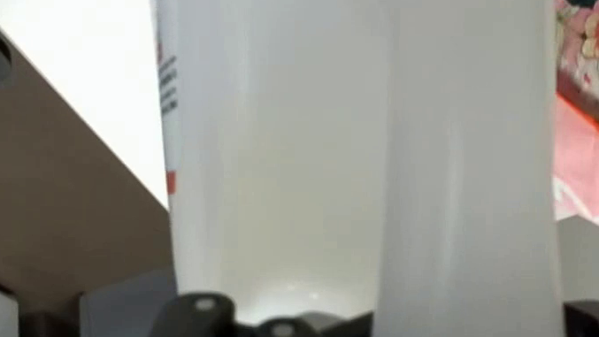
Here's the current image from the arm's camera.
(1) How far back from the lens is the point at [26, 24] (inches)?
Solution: Close to 17.7 in.
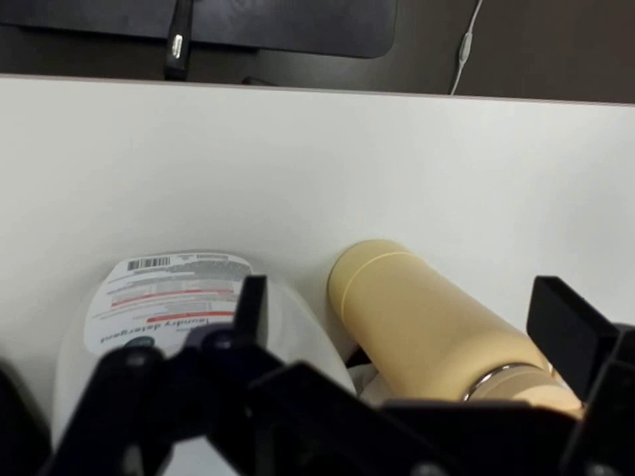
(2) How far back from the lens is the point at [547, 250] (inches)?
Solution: Close to 20.9 in.
